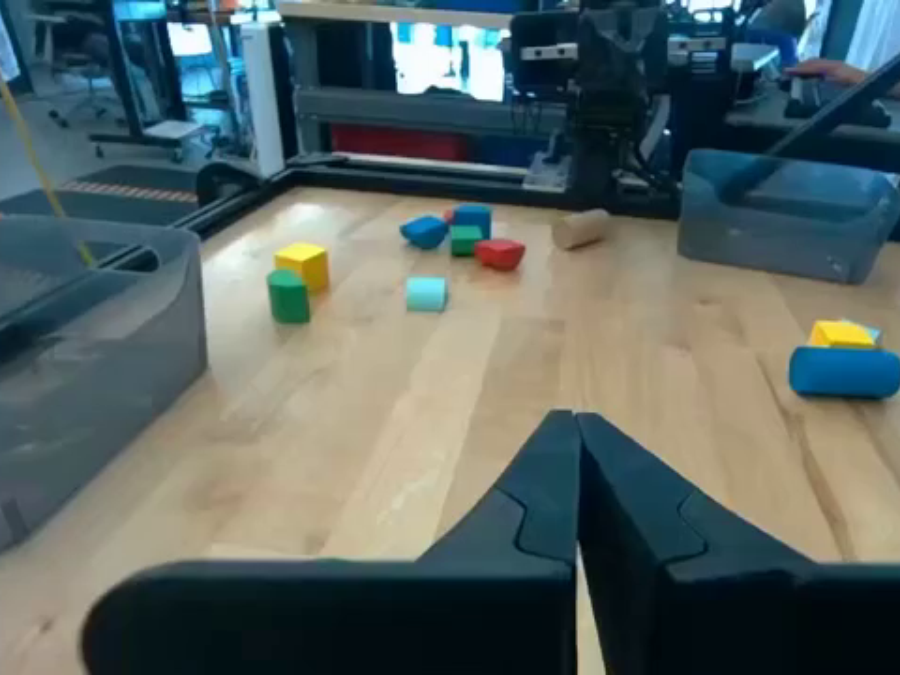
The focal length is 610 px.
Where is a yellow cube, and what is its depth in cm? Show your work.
Pixel: (300, 259)
Endpoints: (276, 268), (327, 268)
Apparent span = 327 - 276 = 51 px
True span: about 3.7 cm
Distance = focal length * true span / apparent span = 610 * 3.7 / 51 = 44.3 cm
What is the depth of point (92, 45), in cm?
344.7
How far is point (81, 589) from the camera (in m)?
0.235
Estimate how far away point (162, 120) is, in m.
3.606
